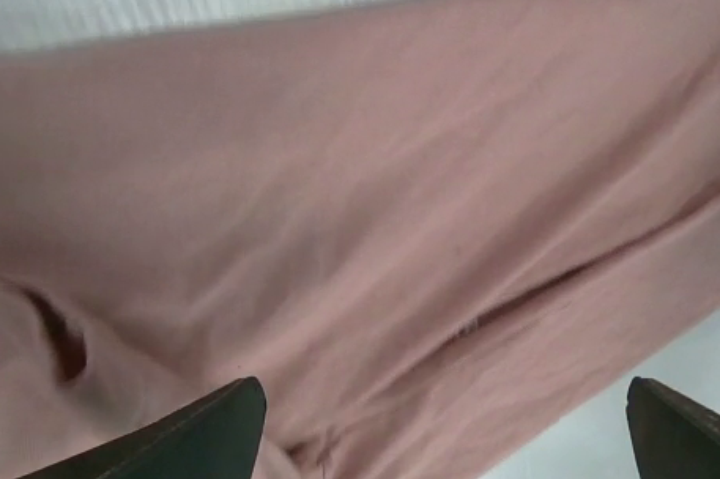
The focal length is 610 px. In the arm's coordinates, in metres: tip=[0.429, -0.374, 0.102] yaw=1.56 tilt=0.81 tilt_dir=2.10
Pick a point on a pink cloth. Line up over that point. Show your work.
Pink cloth: at (430, 215)
Where the gripper would land: (286, 300)
Offset right in the picture ≈ 0.059 m
Offset up in the picture ≈ 0.016 m
Picture right, in the arm's axes = (cos(yaw), sin(yaw)) = (cos(1.56), sin(1.56)) = (0.011, 1.000)
Picture up, in the arm's axes = (-sin(yaw), cos(yaw)) = (-1.000, 0.011)
Move = offset right · picture right + offset up · picture up = 0.059 · (0.011, 1.000) + 0.016 · (-1.000, 0.011) = (-0.015, 0.059) m
Target = tip + move = (0.429, -0.374) + (-0.015, 0.059) = (0.414, -0.315) m
Distance to move = √((-0.015)² + 0.059²) = 0.061 m
Already lined up (within 0.02 m)? 0.061 ≥ 0.02, so no
